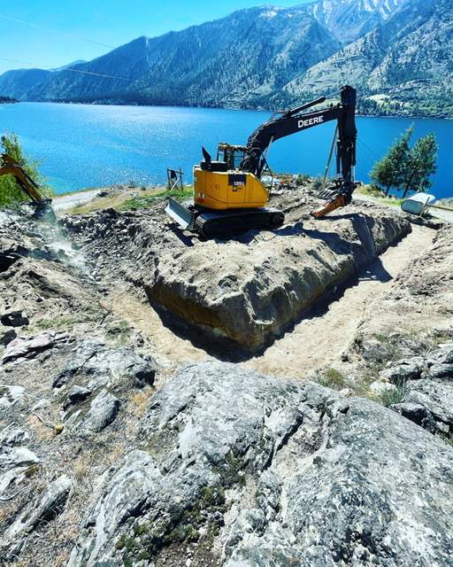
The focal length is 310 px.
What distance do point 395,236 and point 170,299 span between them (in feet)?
41.5

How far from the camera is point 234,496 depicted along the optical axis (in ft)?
11.6

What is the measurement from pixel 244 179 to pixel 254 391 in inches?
389

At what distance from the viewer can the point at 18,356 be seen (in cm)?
669

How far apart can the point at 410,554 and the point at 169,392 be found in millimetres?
3674

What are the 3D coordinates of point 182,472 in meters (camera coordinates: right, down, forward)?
(-0.52, 2.25, 3.63)

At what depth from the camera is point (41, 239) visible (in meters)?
15.1

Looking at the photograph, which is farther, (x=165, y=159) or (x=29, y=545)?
(x=165, y=159)

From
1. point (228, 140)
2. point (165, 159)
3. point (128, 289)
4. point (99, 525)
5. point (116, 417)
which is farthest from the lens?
point (228, 140)

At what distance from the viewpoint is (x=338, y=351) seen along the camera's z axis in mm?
8688

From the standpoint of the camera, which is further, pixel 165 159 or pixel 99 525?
pixel 165 159

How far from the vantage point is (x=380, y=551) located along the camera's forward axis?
2785 mm

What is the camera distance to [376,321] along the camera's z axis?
8.93 metres

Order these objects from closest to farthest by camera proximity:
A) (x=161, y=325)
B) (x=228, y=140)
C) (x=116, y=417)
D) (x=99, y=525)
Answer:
(x=99, y=525) < (x=116, y=417) < (x=161, y=325) < (x=228, y=140)

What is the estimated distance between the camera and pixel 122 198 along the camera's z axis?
25.2m

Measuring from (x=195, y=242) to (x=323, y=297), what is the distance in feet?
18.6

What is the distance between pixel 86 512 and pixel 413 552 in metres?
3.48

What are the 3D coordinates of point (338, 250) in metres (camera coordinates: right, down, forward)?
(4.67, -1.38, 12.72)

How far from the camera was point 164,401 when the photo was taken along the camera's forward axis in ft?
16.4

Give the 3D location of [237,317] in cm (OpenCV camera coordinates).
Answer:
(31, 95, 852)

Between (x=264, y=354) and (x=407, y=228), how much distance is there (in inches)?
519

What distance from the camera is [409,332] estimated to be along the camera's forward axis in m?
7.98

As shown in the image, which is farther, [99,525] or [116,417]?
[116,417]
